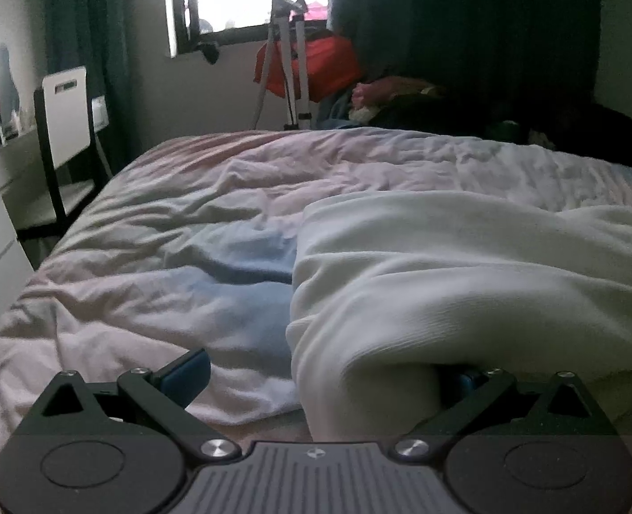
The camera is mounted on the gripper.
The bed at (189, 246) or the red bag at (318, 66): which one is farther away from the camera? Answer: The red bag.
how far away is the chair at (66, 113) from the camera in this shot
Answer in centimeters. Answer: 91.5 cm.
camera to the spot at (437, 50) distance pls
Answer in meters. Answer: 1.299 m.
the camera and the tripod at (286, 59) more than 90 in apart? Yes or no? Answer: No.
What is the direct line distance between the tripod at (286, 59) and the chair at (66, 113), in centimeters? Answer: 86.6 cm.
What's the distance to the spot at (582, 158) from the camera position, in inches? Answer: 22.9 in.
